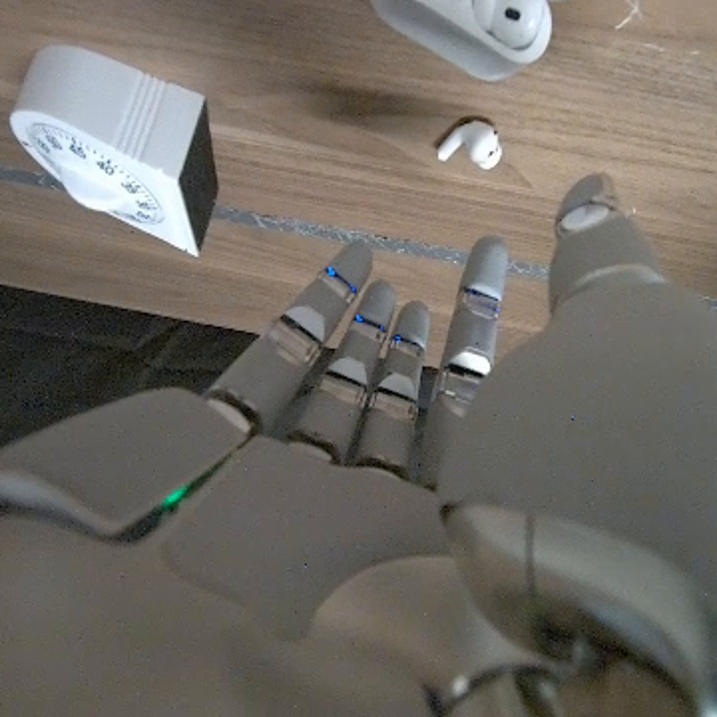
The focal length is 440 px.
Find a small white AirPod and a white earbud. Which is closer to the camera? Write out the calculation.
Small white AirPod: pixel (477, 136), depth ≈ 20.1 cm
White earbud: pixel (512, 30), depth ≈ 13.6 cm
Comparison: 13.6 < 20.1
Closer to the camera: white earbud
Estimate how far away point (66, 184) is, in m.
0.22
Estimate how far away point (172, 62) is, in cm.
20.2
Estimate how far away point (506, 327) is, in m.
0.42
